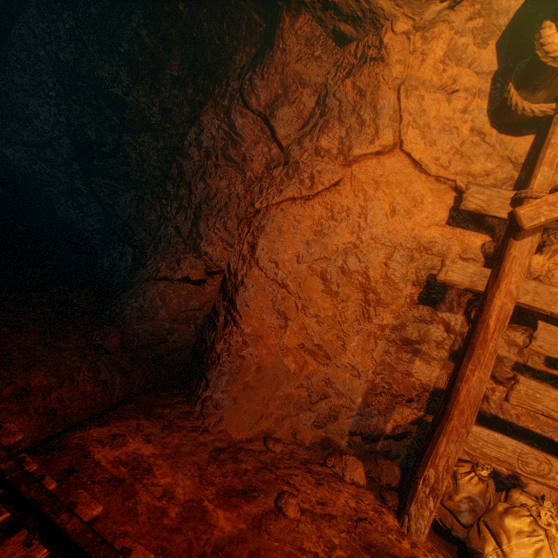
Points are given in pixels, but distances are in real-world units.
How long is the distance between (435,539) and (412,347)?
5.38 ft

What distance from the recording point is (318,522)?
218 cm

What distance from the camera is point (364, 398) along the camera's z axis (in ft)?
10.3

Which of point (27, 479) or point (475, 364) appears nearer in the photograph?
point (27, 479)

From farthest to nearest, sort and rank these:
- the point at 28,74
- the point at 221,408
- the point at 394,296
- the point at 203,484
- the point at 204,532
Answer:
the point at 28,74, the point at 394,296, the point at 221,408, the point at 203,484, the point at 204,532

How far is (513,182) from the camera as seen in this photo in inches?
105

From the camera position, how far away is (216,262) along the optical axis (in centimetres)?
354

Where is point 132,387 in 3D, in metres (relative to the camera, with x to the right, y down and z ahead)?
(-1.63, 1.21, 3.11)

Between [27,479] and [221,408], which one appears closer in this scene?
[27,479]

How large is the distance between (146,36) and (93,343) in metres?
4.21

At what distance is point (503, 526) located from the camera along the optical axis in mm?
2068

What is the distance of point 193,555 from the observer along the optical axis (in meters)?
1.67

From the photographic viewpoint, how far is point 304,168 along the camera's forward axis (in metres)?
3.25

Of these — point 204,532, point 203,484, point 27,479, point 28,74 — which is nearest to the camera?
point 27,479

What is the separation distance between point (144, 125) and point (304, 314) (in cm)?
384

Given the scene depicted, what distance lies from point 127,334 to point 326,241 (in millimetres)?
2664

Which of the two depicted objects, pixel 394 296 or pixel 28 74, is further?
pixel 28 74

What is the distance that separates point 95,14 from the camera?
4.15m

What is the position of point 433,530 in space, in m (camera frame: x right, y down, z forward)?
(1.39, 2.26, 2.50)

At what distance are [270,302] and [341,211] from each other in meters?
1.30

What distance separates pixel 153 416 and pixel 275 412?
1.23 metres

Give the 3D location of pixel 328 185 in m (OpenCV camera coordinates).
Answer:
(0.55, -1.06, 3.14)

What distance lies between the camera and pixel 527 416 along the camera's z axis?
107 inches
